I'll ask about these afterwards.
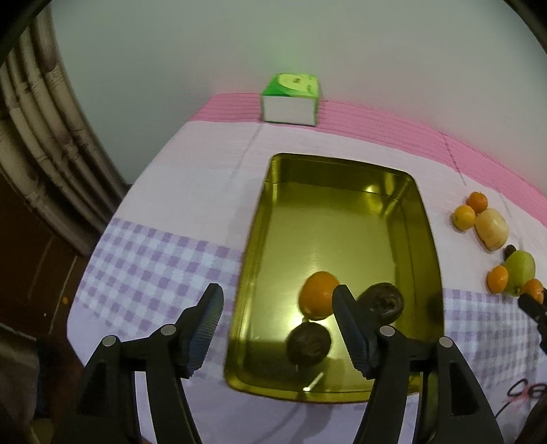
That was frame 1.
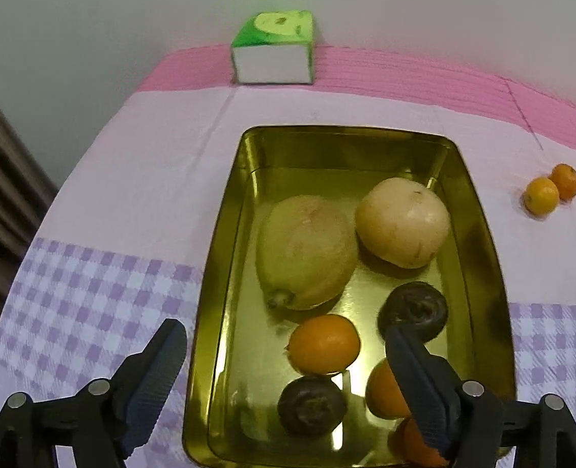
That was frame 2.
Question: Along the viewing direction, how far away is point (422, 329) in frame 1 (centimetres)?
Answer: 14.9

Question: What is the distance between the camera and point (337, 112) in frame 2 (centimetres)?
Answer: 31.7

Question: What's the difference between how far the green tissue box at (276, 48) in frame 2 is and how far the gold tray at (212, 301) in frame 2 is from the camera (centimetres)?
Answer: 14.1

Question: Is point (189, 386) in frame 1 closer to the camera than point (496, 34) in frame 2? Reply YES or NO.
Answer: YES

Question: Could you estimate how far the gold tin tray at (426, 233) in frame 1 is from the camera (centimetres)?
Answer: 17.6

